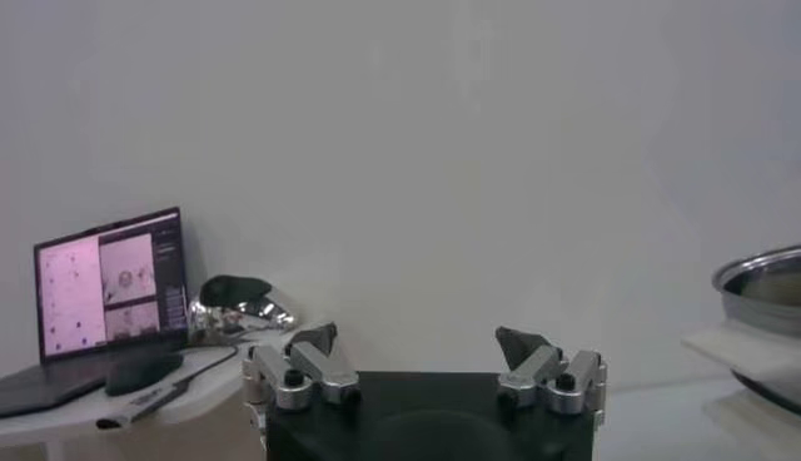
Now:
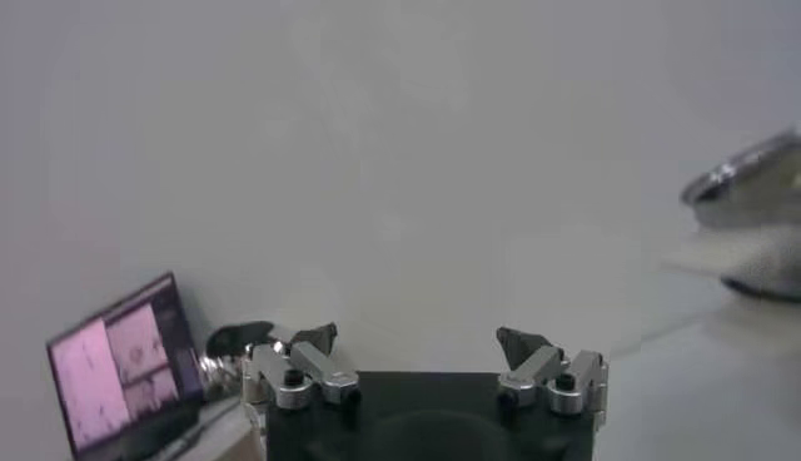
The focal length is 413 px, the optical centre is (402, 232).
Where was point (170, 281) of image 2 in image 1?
[176, 216]
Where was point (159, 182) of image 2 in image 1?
[186, 114]
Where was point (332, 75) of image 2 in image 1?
[387, 54]
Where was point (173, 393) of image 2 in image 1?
[155, 326]
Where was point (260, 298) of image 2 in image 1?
[262, 255]
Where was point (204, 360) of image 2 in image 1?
[195, 304]
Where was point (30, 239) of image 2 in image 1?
[39, 137]
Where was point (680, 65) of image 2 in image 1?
[729, 137]
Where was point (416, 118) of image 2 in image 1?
[460, 119]
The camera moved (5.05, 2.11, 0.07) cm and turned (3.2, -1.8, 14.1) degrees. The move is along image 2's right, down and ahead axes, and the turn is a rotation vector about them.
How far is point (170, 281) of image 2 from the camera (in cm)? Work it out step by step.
In image 1: (176, 216)
Lens distortion: small
Without the rotation = (176, 216) rotated by (-3.2, 1.8, -14.1) degrees = (197, 292)
Shift in x = 197 − 170 = 27 px
Pixels from centre = 197 − 402 = -205 px
Depth = (focal length × move right − pixels from centre × move ahead) ÷ shift = (413 × 5.05 − (-205) × 0.07) ÷ 27 = (2085.65 − (-14.35)) ÷ 27 = 2100 ÷ 27 = 77.8 cm
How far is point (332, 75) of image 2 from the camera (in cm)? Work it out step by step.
In image 1: (387, 54)
Lens distortion: small
Without the rotation = (387, 54) rotated by (-3.2, 1.8, -14.1) degrees = (361, 88)
Shift in x = 361 − 332 = 29 px
Pixels from centre = 361 − 402 = -41 px
Depth = (focal length × move right − pixels from centre × move ahead) ÷ shift = (413 × 5.05 − (-41) × 0.07) ÷ 29 = (2085.65 − (-2.87)) ÷ 29 = 2088.52 ÷ 29 = 72.0 cm
